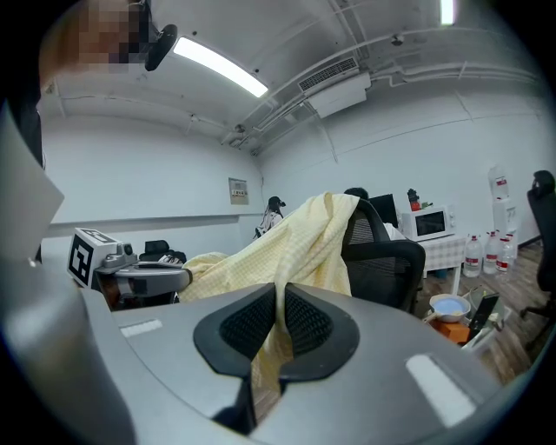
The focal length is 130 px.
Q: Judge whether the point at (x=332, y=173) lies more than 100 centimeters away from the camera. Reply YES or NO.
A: YES
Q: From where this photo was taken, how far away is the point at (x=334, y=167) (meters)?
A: 2.096 meters
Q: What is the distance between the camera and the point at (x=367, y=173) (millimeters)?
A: 1784 millimeters
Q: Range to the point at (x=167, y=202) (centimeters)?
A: 160.7 centimeters
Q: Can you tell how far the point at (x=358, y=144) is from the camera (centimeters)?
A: 181.0 centimeters
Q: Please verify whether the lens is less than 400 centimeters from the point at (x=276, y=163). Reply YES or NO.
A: YES
